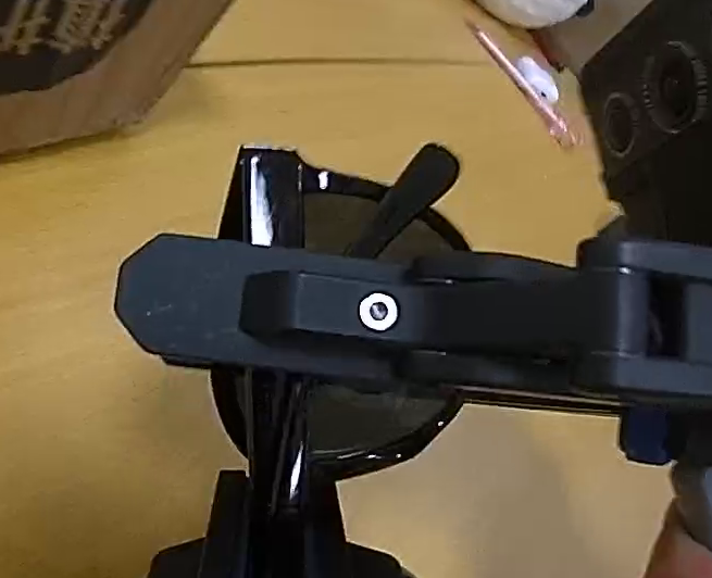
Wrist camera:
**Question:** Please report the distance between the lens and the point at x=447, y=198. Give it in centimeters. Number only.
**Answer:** 36.6

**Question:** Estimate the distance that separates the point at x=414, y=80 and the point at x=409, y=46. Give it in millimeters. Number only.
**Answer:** 48

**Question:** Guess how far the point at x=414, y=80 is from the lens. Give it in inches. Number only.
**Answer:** 16.9

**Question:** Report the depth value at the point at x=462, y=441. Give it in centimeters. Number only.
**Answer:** 26.7

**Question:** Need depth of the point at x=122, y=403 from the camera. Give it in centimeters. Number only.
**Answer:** 17.9

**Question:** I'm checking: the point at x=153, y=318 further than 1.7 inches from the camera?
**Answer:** yes

